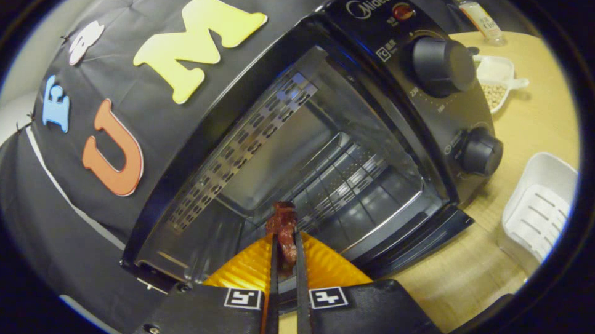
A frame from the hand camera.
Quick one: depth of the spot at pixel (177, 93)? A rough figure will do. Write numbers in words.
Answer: Sixteen inches
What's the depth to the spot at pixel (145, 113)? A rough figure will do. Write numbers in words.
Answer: Sixteen inches
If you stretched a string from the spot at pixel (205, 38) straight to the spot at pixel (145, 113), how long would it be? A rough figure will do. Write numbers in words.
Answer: Twelve inches
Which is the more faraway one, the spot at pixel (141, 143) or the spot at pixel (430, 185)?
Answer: The spot at pixel (141, 143)
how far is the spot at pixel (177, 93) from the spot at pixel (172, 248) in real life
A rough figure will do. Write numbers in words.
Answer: Seventeen inches
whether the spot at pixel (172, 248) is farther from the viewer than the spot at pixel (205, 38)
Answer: No
